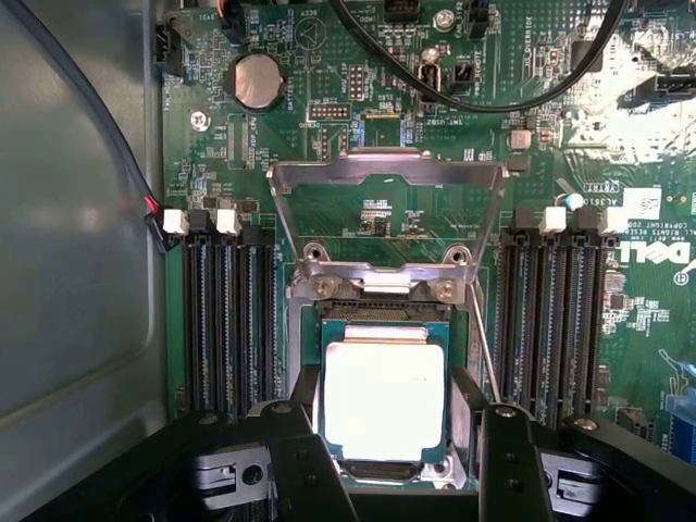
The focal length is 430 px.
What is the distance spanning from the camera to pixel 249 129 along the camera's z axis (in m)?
0.172

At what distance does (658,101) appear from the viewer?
0.510ft

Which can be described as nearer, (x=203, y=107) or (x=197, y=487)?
(x=197, y=487)

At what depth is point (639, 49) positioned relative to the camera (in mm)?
155

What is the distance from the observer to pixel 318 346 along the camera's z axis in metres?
0.174

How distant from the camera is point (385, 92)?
0.165m

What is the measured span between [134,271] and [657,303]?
0.201 metres

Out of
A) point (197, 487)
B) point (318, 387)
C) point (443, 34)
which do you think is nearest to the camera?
point (197, 487)

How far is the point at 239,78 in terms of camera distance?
0.165 m

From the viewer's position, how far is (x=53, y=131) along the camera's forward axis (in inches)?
4.80

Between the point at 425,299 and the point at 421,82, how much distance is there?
0.256 feet

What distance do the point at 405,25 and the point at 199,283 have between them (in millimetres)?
129

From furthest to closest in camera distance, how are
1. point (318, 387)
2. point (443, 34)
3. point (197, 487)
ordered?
point (443, 34)
point (318, 387)
point (197, 487)

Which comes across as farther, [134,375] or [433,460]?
[134,375]

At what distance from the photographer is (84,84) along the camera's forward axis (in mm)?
130

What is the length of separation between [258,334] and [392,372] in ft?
0.205

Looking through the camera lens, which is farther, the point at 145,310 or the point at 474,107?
the point at 145,310

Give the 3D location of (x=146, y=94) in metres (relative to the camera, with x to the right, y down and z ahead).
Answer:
(-0.079, -0.068, 0.168)

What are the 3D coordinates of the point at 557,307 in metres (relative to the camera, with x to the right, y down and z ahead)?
(0.080, 0.016, 0.162)

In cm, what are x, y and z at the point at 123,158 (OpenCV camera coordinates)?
(-8.1, -3.9, 15.4)

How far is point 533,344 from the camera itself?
0.540ft

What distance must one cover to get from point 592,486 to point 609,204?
0.109 meters

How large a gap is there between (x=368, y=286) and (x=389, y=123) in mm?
64
